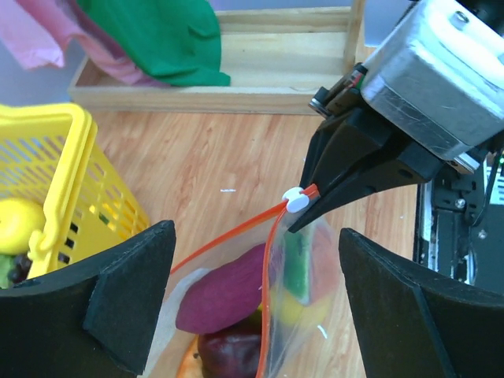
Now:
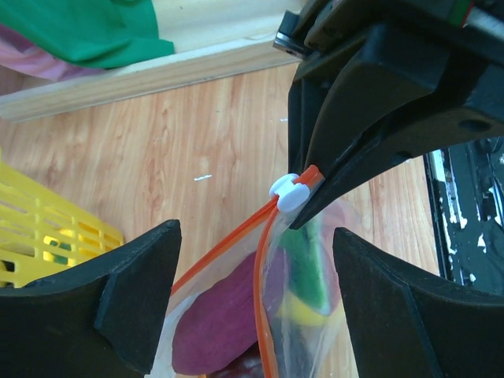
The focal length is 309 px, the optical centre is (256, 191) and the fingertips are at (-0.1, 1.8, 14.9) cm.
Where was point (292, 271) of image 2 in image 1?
[285, 266]
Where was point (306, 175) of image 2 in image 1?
[309, 189]
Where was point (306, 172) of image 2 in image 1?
[309, 187]
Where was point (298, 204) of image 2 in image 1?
[300, 208]
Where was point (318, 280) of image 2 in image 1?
[303, 277]
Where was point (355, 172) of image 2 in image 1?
[340, 195]
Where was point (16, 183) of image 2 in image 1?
[96, 156]
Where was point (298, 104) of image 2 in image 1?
[316, 145]
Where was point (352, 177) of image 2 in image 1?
[338, 199]
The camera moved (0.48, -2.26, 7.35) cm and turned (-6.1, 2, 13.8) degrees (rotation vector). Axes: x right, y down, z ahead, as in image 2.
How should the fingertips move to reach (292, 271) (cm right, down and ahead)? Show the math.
Match in image 1: (285, 266)
Lens distortion: small
Corrected for the turn = (285, 266) rotated by (6.1, -2, -13.8) degrees = (287, 224)
Parallax in y = 224 − 271 = -47 px
Pixels from centre = 224 − 191 = 33 px
Depth = (focal length × move down − pixels from centre × move ahead) / parallax = (309 × (-2.26) − 33 × 7.35) / (-47) = (-698.34 − 242.55) / (-47) = -940.89 / (-47) = 20.0 cm
Right of the camera = (x − centre x) × depth / focal length = (292 − 256) × 20.0 / 309 = 2.3 cm
Down from the camera = (y − centre y) × depth / focal length = (271 − 191) × 20.0 / 309 = 5.2 cm
From the fingertips = (right, down, depth) − fingertips = (2.3, 5.2, 20.0) − (-0.1, 1.8, 14.9) = (2.4, 3.4, 5.1) cm
If I closed now, would that point be between the fingertips? no
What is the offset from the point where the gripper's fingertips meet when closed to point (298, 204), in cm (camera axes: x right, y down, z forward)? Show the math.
Match in image 1: (300, 208)
Lens distortion: small
Corrected for the turn = (300, 208) rotated by (6.1, -2, -13.8) degrees = (288, 166)
Parallax in y = 166 − 204 = -38 px
Pixels from centre = 166 − 191 = -25 px
Depth = (focal length × move down − pixels from centre × move ahead) / parallax = (309 × (-2.26) − (-25) × 7.35) / (-38) = (-698.34 − (-183.75)) / (-38) = -514.59 / (-38) = 13.5 cm
Right of the camera = (x − centre x) × depth / focal length = (298 − 256) × 13.5 / 309 = 1.8 cm
Down from the camera = (y − centre y) × depth / focal length = (204 − 191) × 13.5 / 309 = 0.6 cm
From the fingertips = (right, down, depth) − fingertips = (1.8, 0.6, 13.5) − (-0.1, 1.8, 14.9) = (1.9, -1.2, -1.4) cm
If I closed now, would that point be between the fingertips? no
